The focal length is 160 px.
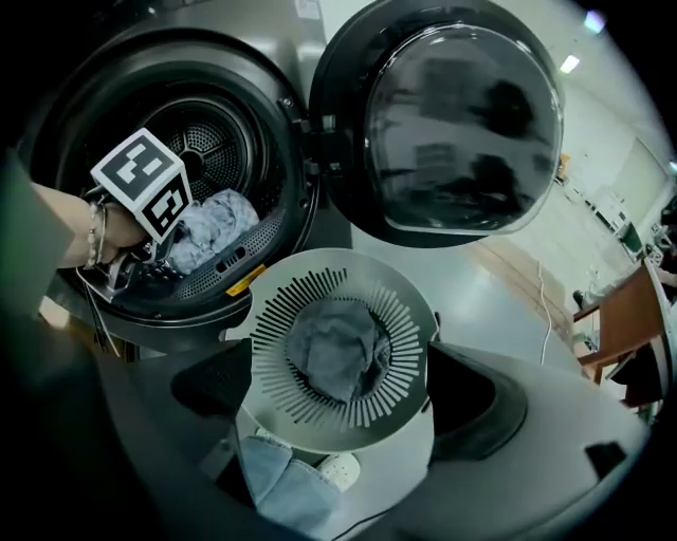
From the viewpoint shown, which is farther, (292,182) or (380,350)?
(380,350)

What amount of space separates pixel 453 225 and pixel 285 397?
458mm

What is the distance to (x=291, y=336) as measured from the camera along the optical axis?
40.3 cm

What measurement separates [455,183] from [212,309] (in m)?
0.503

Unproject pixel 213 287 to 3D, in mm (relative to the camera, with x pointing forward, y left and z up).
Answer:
(278, 260, -42)

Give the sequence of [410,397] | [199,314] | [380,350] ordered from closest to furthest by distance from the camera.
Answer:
[410,397]
[199,314]
[380,350]

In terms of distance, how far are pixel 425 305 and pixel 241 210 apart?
1.300ft

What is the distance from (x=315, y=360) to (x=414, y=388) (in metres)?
0.224

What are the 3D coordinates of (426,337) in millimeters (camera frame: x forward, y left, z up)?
(229, -143, -115)

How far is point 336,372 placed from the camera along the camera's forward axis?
321mm

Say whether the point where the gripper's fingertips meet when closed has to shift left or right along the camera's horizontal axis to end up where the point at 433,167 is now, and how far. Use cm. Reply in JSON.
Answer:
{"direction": "right", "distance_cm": 13.1}

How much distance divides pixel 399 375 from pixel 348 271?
254 mm

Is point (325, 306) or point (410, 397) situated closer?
point (410, 397)

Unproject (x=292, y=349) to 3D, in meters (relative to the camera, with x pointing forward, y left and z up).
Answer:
(0.387, 0.124, -0.217)

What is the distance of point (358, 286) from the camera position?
1.299 feet

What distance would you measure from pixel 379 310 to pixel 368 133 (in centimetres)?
39.5

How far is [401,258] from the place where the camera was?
0.619 m

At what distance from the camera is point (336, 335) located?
1.225 feet

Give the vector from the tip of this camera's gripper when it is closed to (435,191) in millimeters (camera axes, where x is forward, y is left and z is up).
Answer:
(92, -147, 164)

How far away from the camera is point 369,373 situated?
0.344m

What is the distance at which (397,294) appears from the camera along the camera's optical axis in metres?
0.300

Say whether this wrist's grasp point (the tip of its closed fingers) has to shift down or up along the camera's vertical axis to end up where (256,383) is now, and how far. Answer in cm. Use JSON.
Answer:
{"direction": "down", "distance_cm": 16.5}

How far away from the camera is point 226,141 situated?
16.15 inches

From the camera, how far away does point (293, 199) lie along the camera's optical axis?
11.10 inches

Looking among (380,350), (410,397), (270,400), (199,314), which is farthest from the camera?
(380,350)

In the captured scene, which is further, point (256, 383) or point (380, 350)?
point (380, 350)

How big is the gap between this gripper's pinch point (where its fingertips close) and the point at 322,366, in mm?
286
